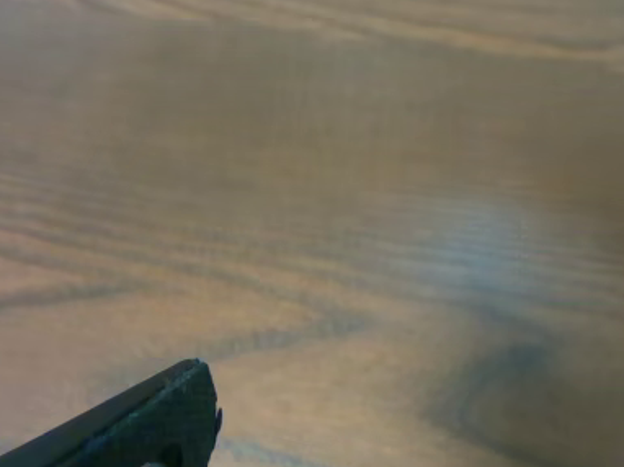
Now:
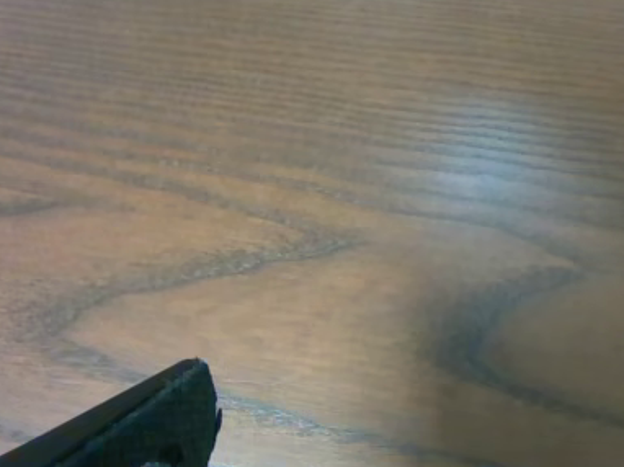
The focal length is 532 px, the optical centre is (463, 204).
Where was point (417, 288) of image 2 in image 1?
[417, 360]
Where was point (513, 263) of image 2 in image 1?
[496, 340]
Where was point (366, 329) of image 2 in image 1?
[375, 395]
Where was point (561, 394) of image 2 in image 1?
[534, 450]
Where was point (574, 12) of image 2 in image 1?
[546, 128]
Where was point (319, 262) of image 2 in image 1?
[337, 338]
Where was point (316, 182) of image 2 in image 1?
[334, 271]
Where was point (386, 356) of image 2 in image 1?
[391, 418]
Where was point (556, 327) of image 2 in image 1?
[530, 393]
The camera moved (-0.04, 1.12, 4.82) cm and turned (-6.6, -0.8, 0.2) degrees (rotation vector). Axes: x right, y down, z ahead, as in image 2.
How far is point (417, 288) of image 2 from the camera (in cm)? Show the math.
In image 1: (417, 360)
Lens distortion: small
With the camera's turn undone = (417, 360) rotated by (6.6, 0.8, -0.2) degrees = (426, 295)
Parallax in x = 426 - 417 = 9 px, too small to triangulate
Estimated depth ≈ 18.8 cm
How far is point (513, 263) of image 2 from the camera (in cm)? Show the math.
In image 1: (496, 340)
Lens distortion: small
With the camera's turn undone = (496, 340) rotated by (6.6, 0.8, -0.2) degrees = (503, 276)
Parallax in y = 276 - 263 = 13 px
Pixels from centre = 276 - 204 = 72 px
Depth = (focal length * move down - pixels from centre * move ahead) / parallax = (532 * 1.12 - 72 * 4.82) / 13 = (595.84 - 347.04) / 13 = 248.8 / 13 = 19.1 cm
